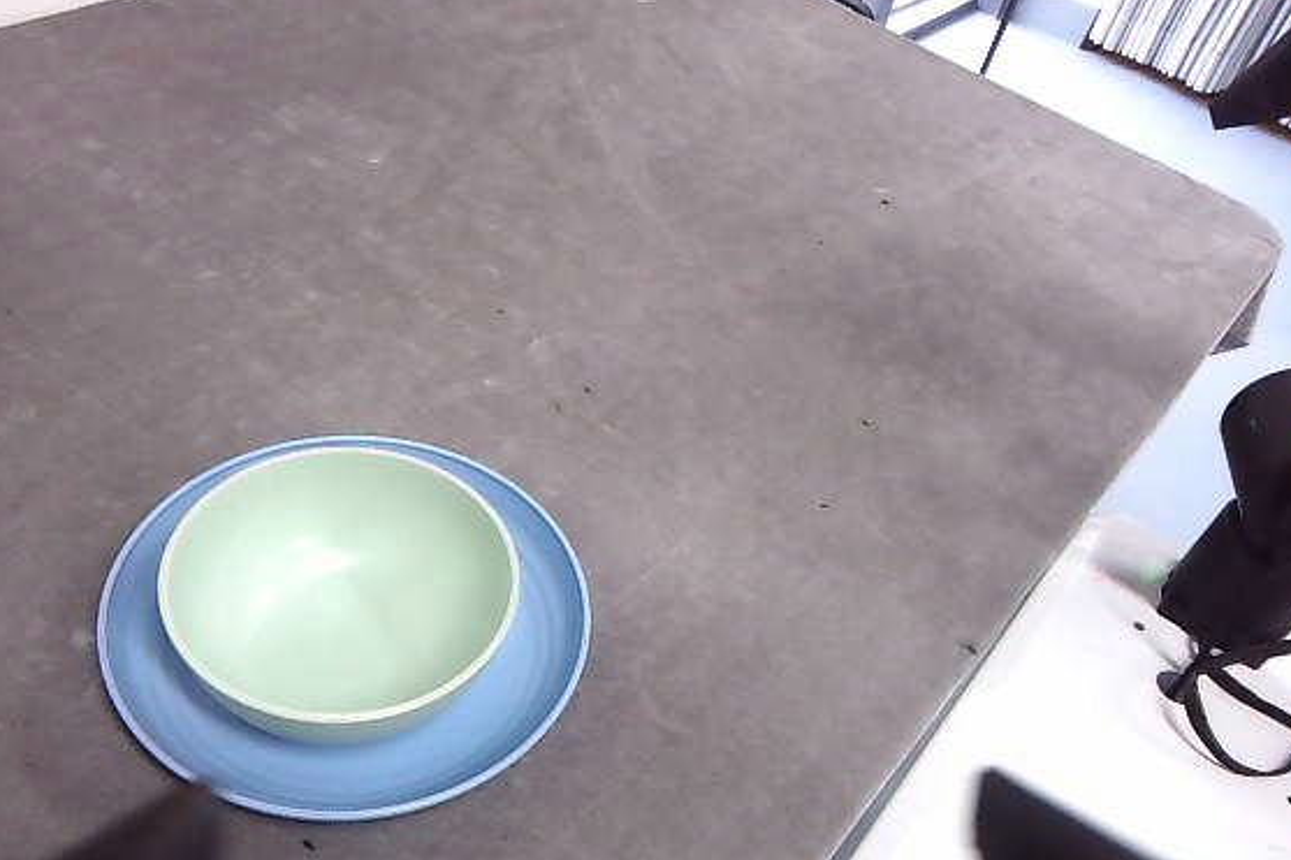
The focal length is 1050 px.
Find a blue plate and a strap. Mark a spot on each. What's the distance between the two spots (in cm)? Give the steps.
Blue plate: pixel (536, 664), depth: about 46.0 cm
Strap: pixel (1208, 661), depth: about 51.8 cm
Gap in the image plane: about 32.6 cm
Depth gap = 51.8 - 46.0 = 5.8 cm
Straight-line distance = sqrt(gap in the image plane^2 + depth gap^2) = sqrt(32.6^2 + 5.8^2) = 33.1 cm
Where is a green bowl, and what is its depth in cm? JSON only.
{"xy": [341, 587], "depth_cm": 47.6}
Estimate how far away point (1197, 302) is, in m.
0.770
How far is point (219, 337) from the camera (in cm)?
58.0
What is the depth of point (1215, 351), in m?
0.754
